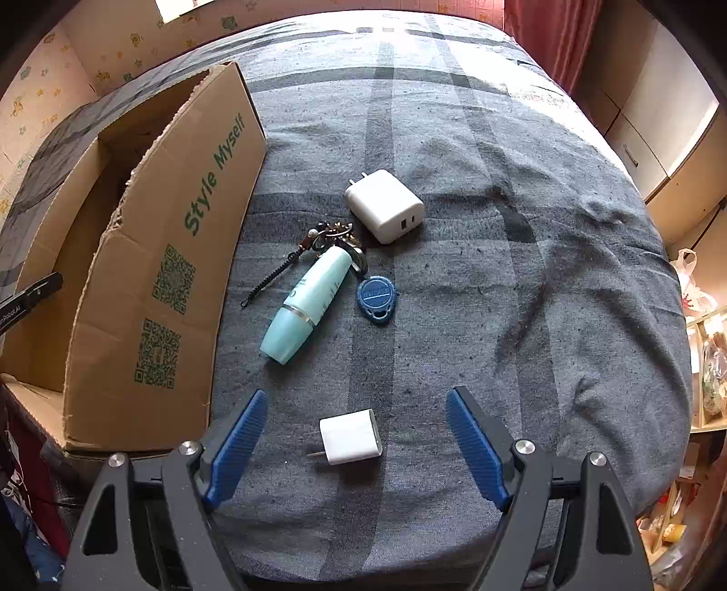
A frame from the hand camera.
Direction in the image for moving the light-blue tube to the small white charger block located at (380, 200)? Answer up or down. Return JSON. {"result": "up"}
Is a finger opening of 1 centimetre too small for the light-blue tube? Return JSON. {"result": true}
